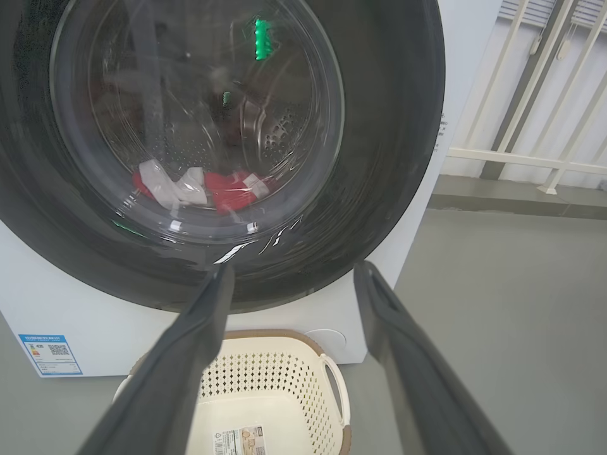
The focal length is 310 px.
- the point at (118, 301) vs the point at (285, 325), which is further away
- The point at (285, 325)
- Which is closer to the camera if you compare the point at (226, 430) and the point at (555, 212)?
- The point at (226, 430)
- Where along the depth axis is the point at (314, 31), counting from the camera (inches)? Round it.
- Roughly 12in
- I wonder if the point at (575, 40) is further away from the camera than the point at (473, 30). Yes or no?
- Yes
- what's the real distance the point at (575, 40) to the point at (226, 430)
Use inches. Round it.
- Roughly 69in
